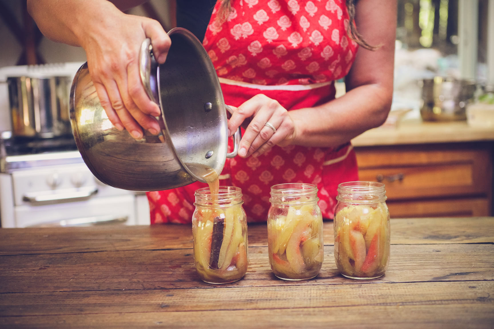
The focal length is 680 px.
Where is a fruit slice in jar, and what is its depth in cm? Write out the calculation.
Pixel: (234, 236)
Opposite edges: (227, 267), (237, 206)
Size in pixels = √((237 − 227)² + (267 − 206)²) = 62 px
Actual size ≈ 8.4 cm
Distance from the camera = focal length × actual size ÷ size in pixels = 680 × 8.4 ÷ 62 = 92.1 cm
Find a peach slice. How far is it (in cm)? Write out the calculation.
Pixel: (357, 248)
Opposite edges: (356, 231), (360, 271)
Size in pixels = √((360 − 356)² + (271 − 231)²) = 40 px
Actual size ≈ 5.4 cm
Distance from the camera = focal length × actual size ÷ size in pixels = 680 × 5.4 ÷ 40 = 91.8 cm
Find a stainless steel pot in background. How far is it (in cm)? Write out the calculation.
Pixel: (39, 106)
Opposite edges: (18, 76), (61, 135)
Size in pixels = √((61 − 18)² + (135 − 76)²) = 73 px
Actual size ≈ 22.8 cm
Distance from the camera = focal length × actual size ÷ size in pixels = 680 × 22.8 ÷ 73 = 212.4 cm
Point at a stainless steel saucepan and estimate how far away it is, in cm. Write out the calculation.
Pixel: (177, 122)
Opposite edges: (88, 165), (218, 85)
Size in pixels = √((218 − 88)² + (165 − 85)²) = 153 px
Actual size ≈ 20.2 cm
Distance from the camera = focal length × actual size ÷ size in pixels = 680 × 20.2 ÷ 153 = 89.8 cm
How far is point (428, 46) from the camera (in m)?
2.65
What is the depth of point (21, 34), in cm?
261.1
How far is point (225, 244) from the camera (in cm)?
91.0
